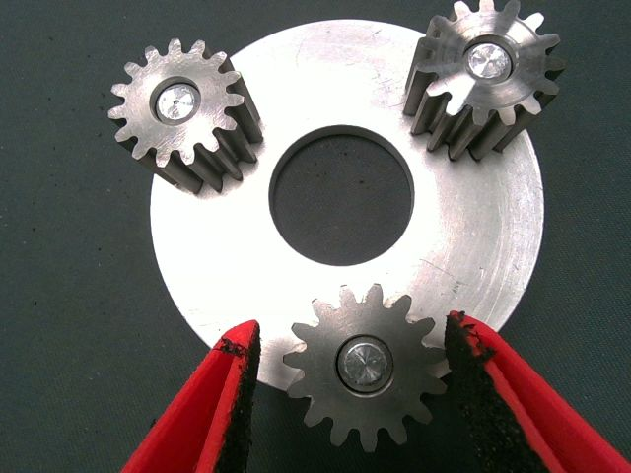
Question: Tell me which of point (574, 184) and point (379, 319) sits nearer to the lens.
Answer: point (379, 319)

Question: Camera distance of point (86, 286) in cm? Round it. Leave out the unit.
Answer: 13

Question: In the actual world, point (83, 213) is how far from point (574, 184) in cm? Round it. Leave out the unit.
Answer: 18

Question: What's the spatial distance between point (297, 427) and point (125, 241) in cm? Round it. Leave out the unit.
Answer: 9

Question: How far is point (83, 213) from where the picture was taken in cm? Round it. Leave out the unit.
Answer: 14

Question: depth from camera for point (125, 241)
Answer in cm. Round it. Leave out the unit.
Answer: 14

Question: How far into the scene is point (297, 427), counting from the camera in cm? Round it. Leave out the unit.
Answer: 12

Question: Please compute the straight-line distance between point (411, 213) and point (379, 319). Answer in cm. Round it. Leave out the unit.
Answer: 5

